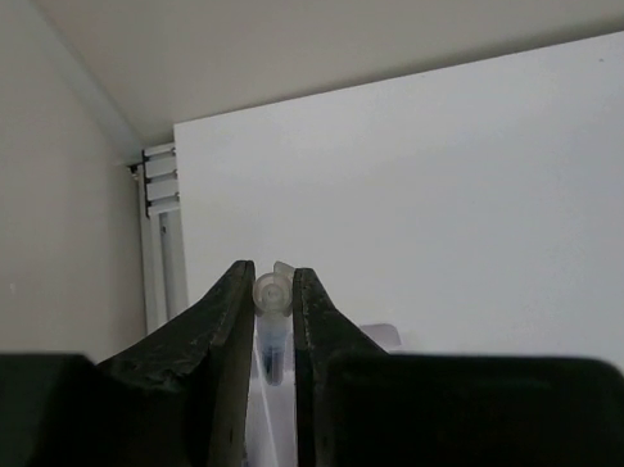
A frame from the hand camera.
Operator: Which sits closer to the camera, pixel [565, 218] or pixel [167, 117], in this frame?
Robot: Pixel [565, 218]
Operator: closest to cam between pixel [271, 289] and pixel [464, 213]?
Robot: Pixel [271, 289]
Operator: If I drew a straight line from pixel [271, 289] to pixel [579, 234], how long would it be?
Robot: Around 0.408 m
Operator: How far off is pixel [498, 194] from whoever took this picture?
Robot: Around 0.482 m
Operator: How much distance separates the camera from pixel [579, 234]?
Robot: Around 0.459 m
